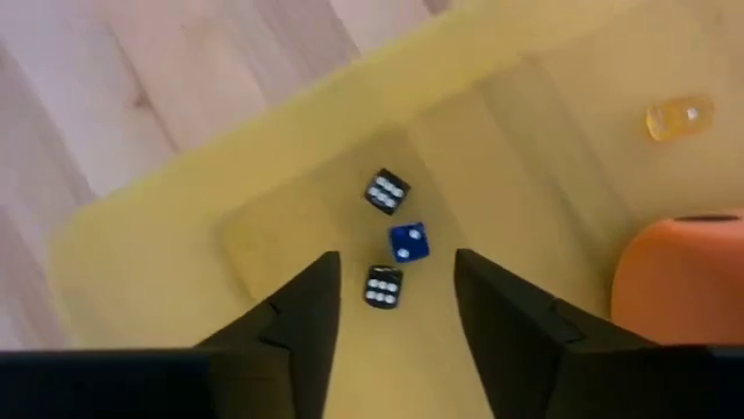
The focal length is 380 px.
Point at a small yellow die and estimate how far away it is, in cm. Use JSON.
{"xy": [677, 119], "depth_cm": 13.4}
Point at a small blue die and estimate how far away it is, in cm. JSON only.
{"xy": [408, 242], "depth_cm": 14.8}
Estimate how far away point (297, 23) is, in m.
0.156
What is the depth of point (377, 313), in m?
0.160
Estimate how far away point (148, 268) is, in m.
0.171
